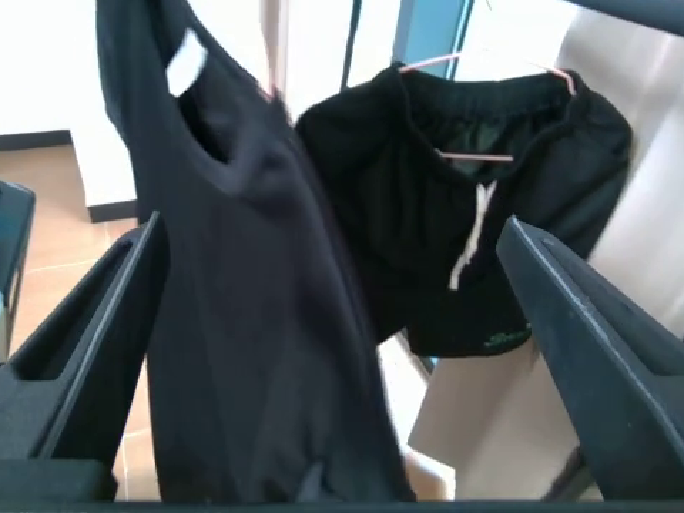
**Question:** From this vantage point, how far off is the spot at (x=480, y=369)?
a: 48.6 centimetres
b: 91.3 centimetres
c: 25.9 centimetres
d: 13.8 centimetres
**Answer:** b: 91.3 centimetres

**Question:** what depth is the spot at (x=6, y=90) at
a: 194.0 centimetres
b: 409.7 centimetres
c: 1826.9 centimetres
d: 865.1 centimetres
**Answer:** a: 194.0 centimetres

**Question:** Next, the distance between the spot at (x=650, y=190) and the spot at (x=432, y=160).
a: 7.6 centimetres
b: 17.9 centimetres
c: 27.4 centimetres
d: 11.6 centimetres
**Answer:** c: 27.4 centimetres

**Question:** Which is the closer of the two, the spot at (x=408, y=305) or the spot at (x=569, y=207)?
a: the spot at (x=569, y=207)
b: the spot at (x=408, y=305)
**Answer:** a: the spot at (x=569, y=207)

**Question:** At what distance from the camera does the spot at (x=432, y=160) appear?
a: 159.1 centimetres
b: 79.6 centimetres
c: 56.3 centimetres
d: 112.6 centimetres
**Answer:** c: 56.3 centimetres

**Question:** How far does the spot at (x=650, y=190) lie from the point of view of this shot?
a: 59.4 centimetres
b: 111.2 centimetres
c: 31.7 centimetres
d: 16.9 centimetres
**Answer:** a: 59.4 centimetres

